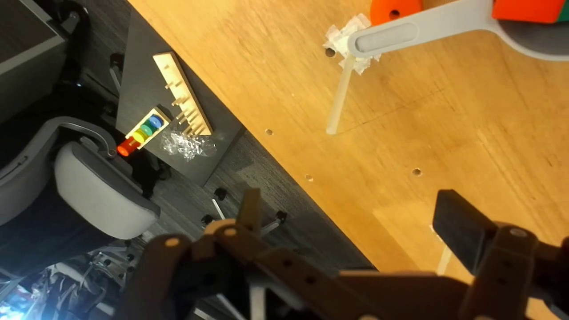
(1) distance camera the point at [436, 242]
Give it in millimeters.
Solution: 413
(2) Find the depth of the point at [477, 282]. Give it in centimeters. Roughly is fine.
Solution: 8
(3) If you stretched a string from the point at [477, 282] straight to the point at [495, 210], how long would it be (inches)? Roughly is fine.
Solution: 12
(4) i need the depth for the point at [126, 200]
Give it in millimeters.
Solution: 1189
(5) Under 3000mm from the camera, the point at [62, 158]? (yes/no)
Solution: yes
